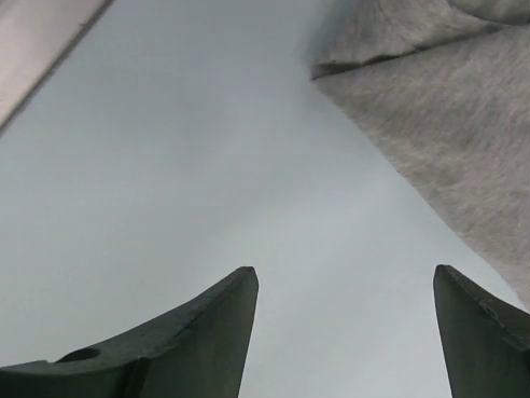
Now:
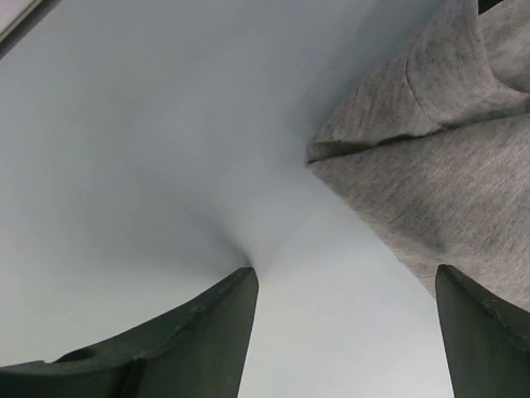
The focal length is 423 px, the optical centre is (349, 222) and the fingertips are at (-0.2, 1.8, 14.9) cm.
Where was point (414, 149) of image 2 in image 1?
[393, 65]
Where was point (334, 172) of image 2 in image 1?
[332, 85]
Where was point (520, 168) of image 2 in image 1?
[485, 78]
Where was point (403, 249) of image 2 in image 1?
[397, 156]
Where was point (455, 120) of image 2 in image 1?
[425, 42]
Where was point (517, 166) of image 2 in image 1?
[482, 76]
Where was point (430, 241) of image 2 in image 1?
[416, 141]
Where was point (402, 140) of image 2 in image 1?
[384, 60]
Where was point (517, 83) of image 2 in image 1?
[478, 14]
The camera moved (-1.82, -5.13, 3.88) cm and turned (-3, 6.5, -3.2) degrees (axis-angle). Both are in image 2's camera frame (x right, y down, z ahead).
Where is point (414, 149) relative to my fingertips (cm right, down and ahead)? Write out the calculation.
Match in image 1: (393, 65)
Lens distortion: small
Without the rotation = (393, 65) rotated by (3, -6.5, 3.2) degrees = (355, 42)
Shift in y = 42 − 149 = -107 px
Pixels from centre = 42 − 222 = -180 px
Depth = (focal length × move down − pixels from centre × move ahead) ÷ shift = (423 × (-5.13) − (-180) × 3.88) ÷ (-107) = (-2169.99 − (-698.4)) ÷ (-107) = -1471.59 ÷ (-107) = 13.8 cm
Right of the camera = (x − centre x) × depth ÷ focal length = (414 − 349) × 13.8 ÷ 423 = 2.1 cm
Down from the camera = (y − centre y) × depth ÷ focal length = (149 − 222) × 13.8 ÷ 423 = -2.4 cm
From the fingertips = (right, down, depth) − fingertips = (2.1, -2.4, 13.8) − (-0.2, 1.8, 14.9) = (2.3, -4.2, -1.1) cm
Between the fingers? no
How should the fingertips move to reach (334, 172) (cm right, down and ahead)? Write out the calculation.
Match in image 1: (332, 85)
Lens distortion: small
Without the rotation = (332, 85) rotated by (3, -6.5, 3.2) degrees = (291, 56)
Shift in y = 56 − 172 = -116 px
Pixels from centre = 56 − 222 = -166 px
Depth = (focal length × move down − pixels from centre × move ahead) ÷ shift = (423 × (-5.13) − (-166) × 3.88) ÷ (-116) = (-2169.99 − (-644.08)) ÷ (-116) = -1525.91 ÷ (-116) = 13.2 cm
Right of the camera = (x − centre x) × depth ÷ focal length = (334 − 349) × 13.2 ÷ 423 = -0.5 cm
Down from the camera = (y − centre y) × depth ÷ focal length = (172 − 222) × 13.2 ÷ 423 = -1.6 cm
From the fingertips = (right, down, depth) − fingertips = (-0.5, -1.6, 13.2) − (-0.2, 1.8, 14.9) = (-0.3, -3.4, -1.7) cm
Between the fingers? no
